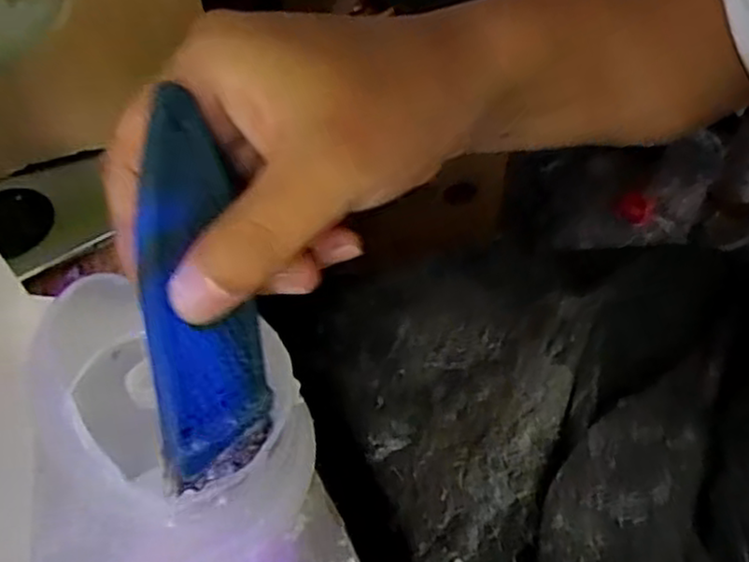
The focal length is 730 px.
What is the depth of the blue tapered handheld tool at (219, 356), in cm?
22.6
